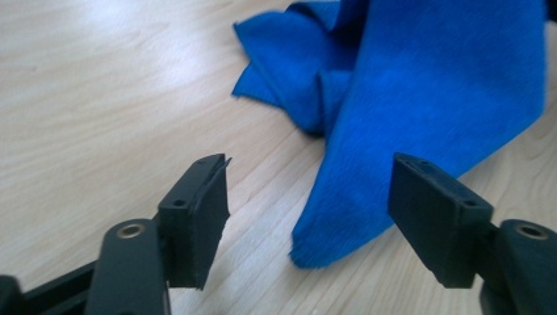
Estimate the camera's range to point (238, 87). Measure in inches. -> 7.7 inches, roughly.
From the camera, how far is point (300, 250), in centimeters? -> Its depth is about 12.3 centimeters.
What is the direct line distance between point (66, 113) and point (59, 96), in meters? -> Approximately 0.016 meters.
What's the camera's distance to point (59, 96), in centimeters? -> Close to 17.0 centimeters.
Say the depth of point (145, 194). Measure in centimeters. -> Its depth is about 14.0 centimeters.
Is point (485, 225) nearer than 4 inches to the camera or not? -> yes
